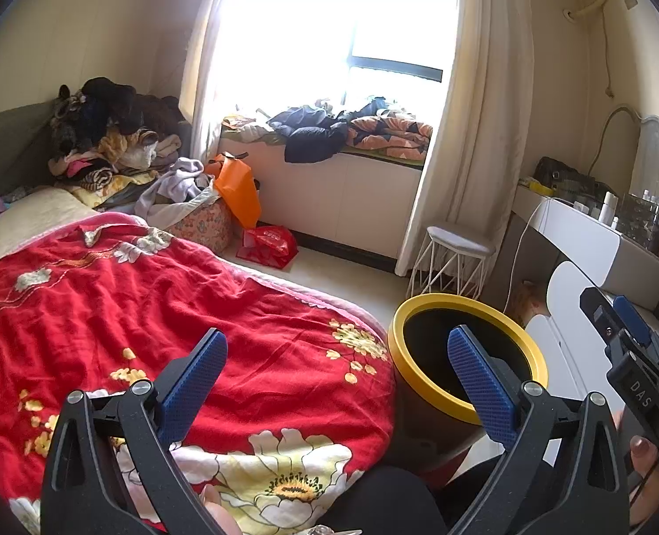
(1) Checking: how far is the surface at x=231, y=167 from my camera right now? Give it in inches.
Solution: It's 54.5in away.
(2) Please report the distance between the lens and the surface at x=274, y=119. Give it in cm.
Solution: I'd estimate 161.7cm.
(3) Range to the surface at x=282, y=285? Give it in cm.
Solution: It's roughly 46.9cm from the lens.
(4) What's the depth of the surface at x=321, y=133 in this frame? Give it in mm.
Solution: 1377mm or so.
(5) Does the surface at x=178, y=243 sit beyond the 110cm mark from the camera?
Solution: No
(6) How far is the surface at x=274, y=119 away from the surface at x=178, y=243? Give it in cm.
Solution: Roughly 148.0cm in a straight line.
